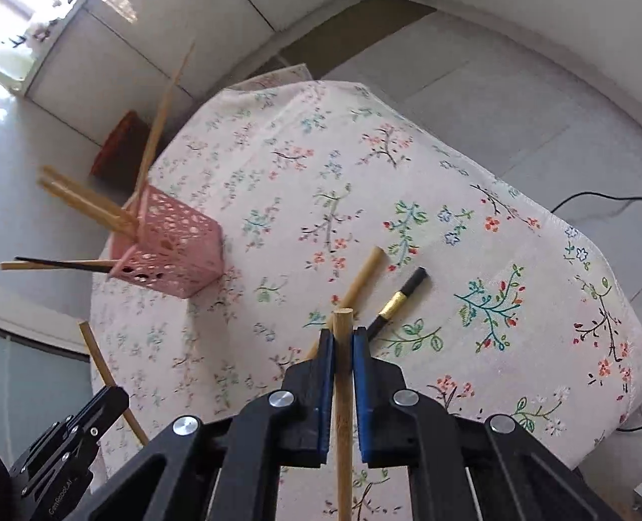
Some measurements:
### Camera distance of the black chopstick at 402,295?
0.195 m.

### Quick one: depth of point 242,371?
0.248 m.

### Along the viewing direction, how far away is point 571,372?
0.126 m.

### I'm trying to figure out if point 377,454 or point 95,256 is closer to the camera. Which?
Point 377,454.

